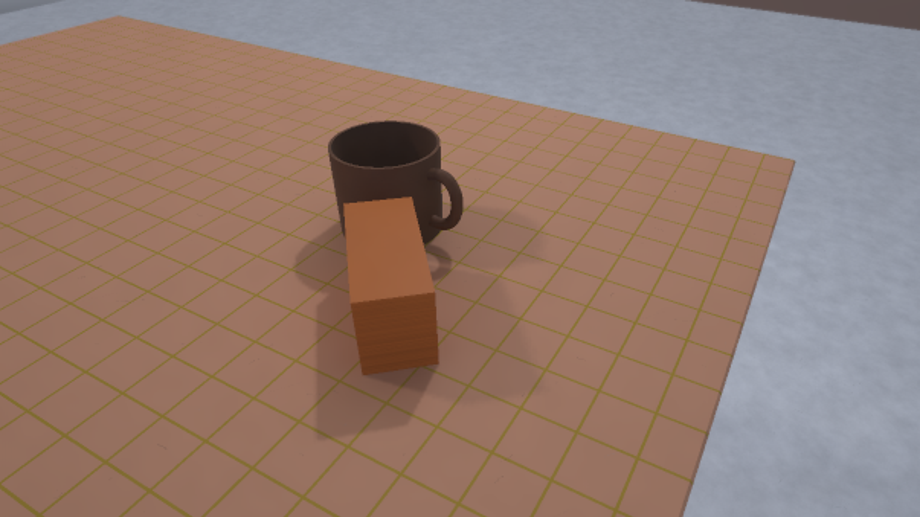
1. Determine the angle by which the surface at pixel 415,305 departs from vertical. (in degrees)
0°.
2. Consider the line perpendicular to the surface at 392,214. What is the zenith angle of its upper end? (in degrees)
0°.
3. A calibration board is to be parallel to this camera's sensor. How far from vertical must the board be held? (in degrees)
36°.
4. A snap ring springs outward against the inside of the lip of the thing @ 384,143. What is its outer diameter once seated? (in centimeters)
8.4 centimeters.
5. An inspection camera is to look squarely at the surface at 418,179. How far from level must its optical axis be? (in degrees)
1°.
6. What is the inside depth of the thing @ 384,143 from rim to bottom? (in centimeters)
6.9 centimeters.
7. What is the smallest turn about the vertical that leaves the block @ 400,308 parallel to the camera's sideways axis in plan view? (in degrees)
79°.
